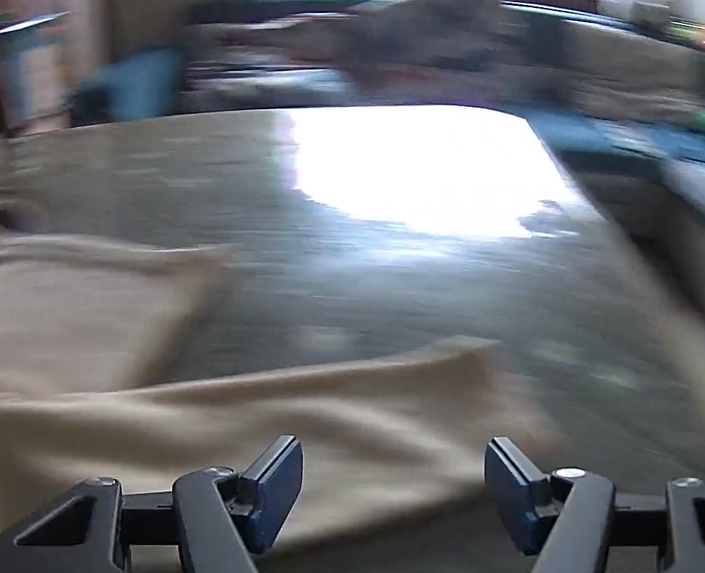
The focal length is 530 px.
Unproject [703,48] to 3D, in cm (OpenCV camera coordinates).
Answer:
(155.5, -112.2, 184.4)

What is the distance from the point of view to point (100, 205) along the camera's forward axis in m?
0.417

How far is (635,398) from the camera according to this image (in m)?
0.232

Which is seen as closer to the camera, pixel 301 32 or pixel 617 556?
pixel 617 556

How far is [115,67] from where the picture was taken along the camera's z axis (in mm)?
1530

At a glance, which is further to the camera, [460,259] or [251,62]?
[251,62]

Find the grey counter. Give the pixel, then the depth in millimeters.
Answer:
(393, 281), 313 millimeters

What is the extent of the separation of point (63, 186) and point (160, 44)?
1.778m

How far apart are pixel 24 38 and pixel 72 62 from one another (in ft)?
4.562

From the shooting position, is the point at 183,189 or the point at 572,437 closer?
the point at 572,437

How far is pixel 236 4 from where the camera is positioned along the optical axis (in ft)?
6.049

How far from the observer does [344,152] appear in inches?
19.44

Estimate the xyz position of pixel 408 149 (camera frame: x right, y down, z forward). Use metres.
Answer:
(0.052, -0.132, 0.500)

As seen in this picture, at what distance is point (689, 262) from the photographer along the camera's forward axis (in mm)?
1410

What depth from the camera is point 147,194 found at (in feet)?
1.416

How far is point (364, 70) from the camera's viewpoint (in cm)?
186.4

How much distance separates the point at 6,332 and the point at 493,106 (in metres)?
1.790

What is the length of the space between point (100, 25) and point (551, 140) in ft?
6.239

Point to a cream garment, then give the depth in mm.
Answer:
[57,353], 252 mm
